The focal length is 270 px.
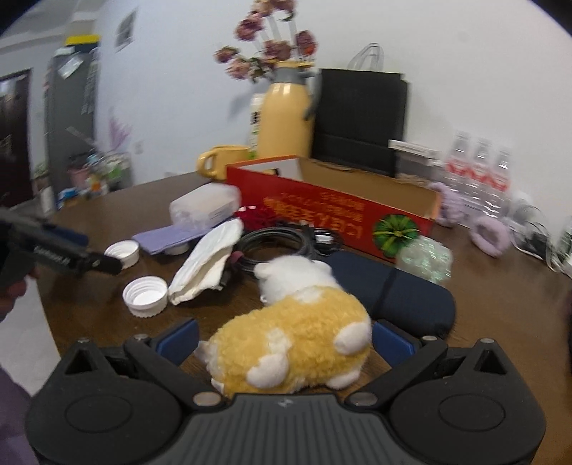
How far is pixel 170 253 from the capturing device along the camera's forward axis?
28.4 centimetres

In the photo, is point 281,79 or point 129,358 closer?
point 129,358

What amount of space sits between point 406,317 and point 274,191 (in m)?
0.260

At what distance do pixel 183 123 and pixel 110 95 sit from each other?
1.283 metres

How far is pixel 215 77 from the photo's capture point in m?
0.954

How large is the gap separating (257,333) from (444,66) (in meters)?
0.806

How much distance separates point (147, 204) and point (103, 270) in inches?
10.86

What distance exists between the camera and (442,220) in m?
0.487

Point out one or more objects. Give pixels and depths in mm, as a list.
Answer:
- dark blue pouch (400, 297): 215 mm

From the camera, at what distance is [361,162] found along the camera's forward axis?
0.651 metres

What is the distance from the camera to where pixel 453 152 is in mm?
574

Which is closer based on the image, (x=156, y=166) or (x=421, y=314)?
(x=421, y=314)

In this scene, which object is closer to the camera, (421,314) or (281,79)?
(421,314)

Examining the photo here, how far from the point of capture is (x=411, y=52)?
526 mm

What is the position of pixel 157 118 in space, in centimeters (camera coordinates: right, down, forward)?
(-76.6, -82.5, 128.7)

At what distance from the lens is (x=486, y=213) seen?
0.546m

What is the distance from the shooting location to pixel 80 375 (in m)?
0.052

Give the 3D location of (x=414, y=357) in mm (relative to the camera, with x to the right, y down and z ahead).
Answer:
(41, 32, 74)
